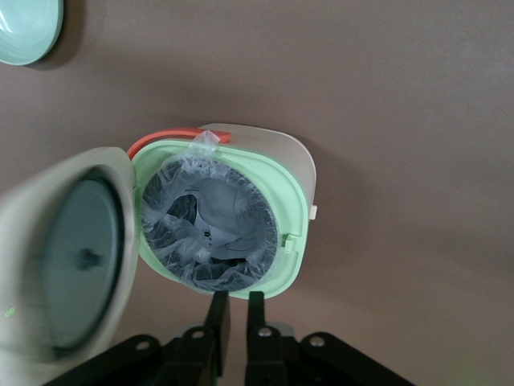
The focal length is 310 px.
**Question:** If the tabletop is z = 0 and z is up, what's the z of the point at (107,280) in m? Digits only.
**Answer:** 0.213

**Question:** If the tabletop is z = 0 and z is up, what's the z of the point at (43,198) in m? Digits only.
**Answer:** 0.273

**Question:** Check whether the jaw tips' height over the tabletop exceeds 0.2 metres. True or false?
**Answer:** True

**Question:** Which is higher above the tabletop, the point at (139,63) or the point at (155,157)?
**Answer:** point at (155,157)

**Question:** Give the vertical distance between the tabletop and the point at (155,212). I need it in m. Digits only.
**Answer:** 0.164

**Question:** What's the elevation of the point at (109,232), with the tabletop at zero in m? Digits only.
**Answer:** 0.200

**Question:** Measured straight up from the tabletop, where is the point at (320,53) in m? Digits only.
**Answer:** 0.000

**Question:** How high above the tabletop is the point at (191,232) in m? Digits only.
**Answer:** 0.161

